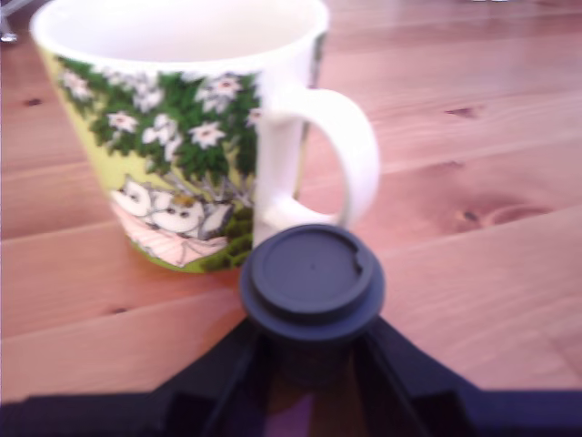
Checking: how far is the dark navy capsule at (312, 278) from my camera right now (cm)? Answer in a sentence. The dark navy capsule at (312, 278) sits 8.9 cm from the camera.
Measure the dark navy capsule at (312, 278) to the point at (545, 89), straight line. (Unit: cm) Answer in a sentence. distance from the dark navy capsule at (312, 278) to the point at (545, 89) is roughly 26.6 cm
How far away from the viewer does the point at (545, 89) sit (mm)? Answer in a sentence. The point at (545, 89) has a depth from the camera of 274 mm.
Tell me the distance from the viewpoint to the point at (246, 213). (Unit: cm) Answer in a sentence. The z-distance from the camera to the point at (246, 213) is 13.4 cm.
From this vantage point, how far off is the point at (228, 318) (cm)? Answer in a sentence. Looking through the camera, the point at (228, 318) is about 13.8 cm away.
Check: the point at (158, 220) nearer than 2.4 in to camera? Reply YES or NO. NO
